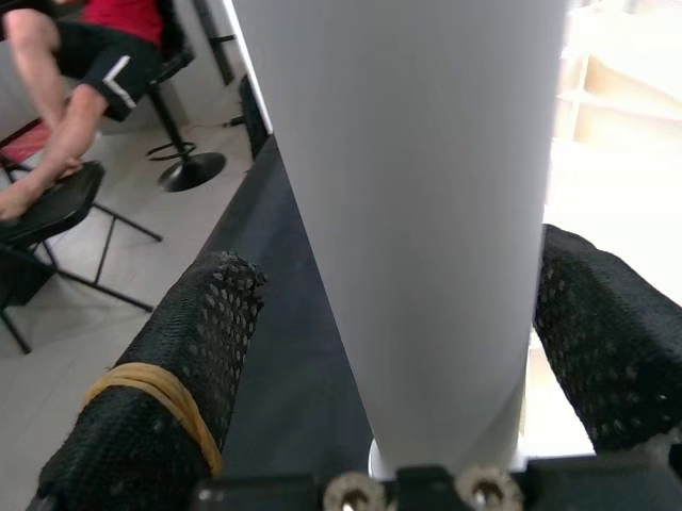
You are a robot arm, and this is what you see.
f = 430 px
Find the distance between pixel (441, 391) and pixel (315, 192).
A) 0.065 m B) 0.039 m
B) 0.039 m
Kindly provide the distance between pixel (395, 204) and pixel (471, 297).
0.018 m
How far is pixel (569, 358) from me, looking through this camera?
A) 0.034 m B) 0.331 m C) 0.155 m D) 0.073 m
D) 0.073 m
